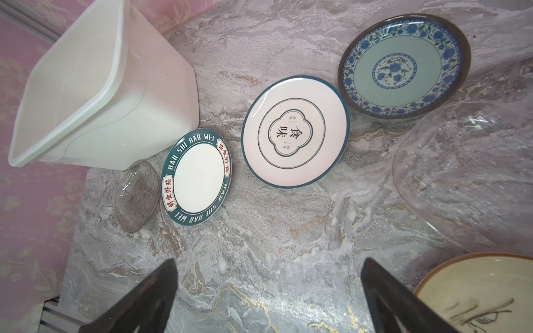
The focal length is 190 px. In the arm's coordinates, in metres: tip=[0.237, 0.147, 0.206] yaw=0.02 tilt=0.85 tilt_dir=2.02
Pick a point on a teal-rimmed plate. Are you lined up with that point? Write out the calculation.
Teal-rimmed plate: at (197, 168)
Spot straight below the gripper: (325, 238)
Error right in the picture ≈ -0.245 m
Error up in the picture ≈ 0.122 m
Picture right, in the arm's axes = (cos(yaw), sin(yaw)) = (cos(0.02), sin(0.02)) = (1.000, 0.020)
Picture up, in the arm's axes = (-sin(yaw), cos(yaw)) = (-0.020, 1.000)
Move = error right · picture right + error up · picture up = -0.245 · (1.000, 0.020) + 0.122 · (-0.020, 1.000) = (-0.247, 0.117) m
Target = tip + move = (0.237, 0.147) + (-0.247, 0.117) = (-0.010, 0.264) m
Distance to move = √((-0.247)² + 0.117²) = 0.273 m
Lined up (within 0.02 m)? 0.273 ≥ 0.02, so no
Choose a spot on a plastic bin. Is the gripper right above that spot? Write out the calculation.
Plastic bin: at (108, 106)
Spot straight below the gripper: (325, 238)
Error right in the picture ≈ -0.266 m
Error up in the picture ≈ 0.172 m
Picture right, in the arm's axes = (cos(yaw), sin(yaw)) = (cos(0.02), sin(0.02)) = (1.000, 0.020)
Picture up, in the arm's axes = (-sin(yaw), cos(yaw)) = (-0.020, 1.000)
Move = error right · picture right + error up · picture up = -0.266 · (1.000, 0.020) + 0.172 · (-0.020, 1.000) = (-0.269, 0.167) m
Target = tip + move = (0.237, 0.147) + (-0.269, 0.167) = (-0.032, 0.314) m
Distance to move = √((-0.269)² + 0.167²) = 0.317 m
Lined up (within 0.02 m)? 0.317 ≥ 0.02, so no
